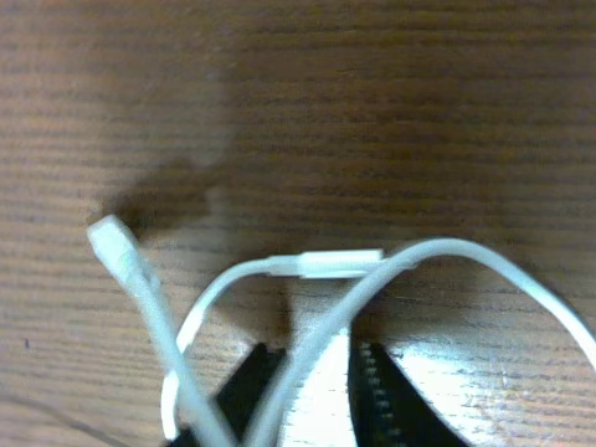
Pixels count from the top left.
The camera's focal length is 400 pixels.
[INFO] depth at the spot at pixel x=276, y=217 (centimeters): 9.0
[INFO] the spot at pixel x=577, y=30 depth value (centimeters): 6.9
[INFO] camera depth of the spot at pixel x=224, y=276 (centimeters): 9.7
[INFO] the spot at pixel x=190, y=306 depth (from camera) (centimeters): 10.2
